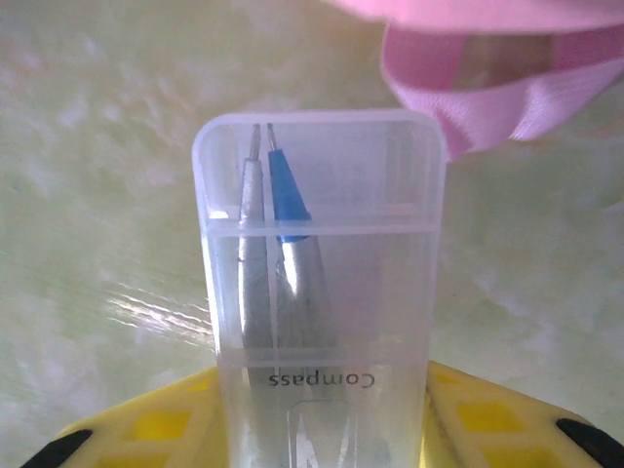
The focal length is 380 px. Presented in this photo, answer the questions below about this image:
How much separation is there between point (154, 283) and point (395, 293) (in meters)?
0.103

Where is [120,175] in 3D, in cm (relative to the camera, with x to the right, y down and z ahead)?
(-7.2, -2.2, 14.0)

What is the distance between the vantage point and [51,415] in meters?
0.153

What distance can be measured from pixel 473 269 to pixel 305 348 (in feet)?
0.277

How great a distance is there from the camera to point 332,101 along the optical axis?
0.131 metres

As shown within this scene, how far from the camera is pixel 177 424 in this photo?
71 millimetres

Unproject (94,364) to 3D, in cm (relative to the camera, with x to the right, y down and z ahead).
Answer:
(-8.7, 5.1, 14.9)

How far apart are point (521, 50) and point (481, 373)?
11.3 centimetres

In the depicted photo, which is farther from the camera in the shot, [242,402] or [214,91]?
[214,91]

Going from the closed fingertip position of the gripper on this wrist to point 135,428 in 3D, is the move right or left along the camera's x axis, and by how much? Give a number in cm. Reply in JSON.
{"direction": "left", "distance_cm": 3.3}

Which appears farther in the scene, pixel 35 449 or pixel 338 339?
pixel 35 449

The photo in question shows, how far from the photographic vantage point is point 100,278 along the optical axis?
0.476ft

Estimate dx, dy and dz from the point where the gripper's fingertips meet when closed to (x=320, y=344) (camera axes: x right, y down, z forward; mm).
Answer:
(-1, -15, -19)

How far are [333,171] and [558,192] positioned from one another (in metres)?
0.098

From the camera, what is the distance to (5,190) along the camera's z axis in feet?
0.473

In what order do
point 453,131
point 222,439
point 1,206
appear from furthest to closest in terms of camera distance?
point 1,206
point 453,131
point 222,439

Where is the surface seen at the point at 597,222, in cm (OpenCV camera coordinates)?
(9.7, -0.4, 12.9)

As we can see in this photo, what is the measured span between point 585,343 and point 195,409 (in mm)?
135

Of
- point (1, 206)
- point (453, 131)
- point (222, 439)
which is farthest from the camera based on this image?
point (1, 206)

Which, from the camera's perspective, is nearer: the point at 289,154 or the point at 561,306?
the point at 289,154

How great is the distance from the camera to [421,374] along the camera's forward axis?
0.079 meters

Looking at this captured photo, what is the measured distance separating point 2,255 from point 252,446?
13.4cm

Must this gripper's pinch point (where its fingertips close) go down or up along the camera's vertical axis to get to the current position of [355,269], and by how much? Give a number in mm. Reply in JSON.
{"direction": "up", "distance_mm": 30}

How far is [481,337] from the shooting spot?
0.449ft

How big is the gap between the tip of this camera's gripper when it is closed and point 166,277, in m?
0.079

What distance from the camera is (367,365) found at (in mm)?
75

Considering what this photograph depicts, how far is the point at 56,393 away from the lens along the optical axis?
0.151 meters
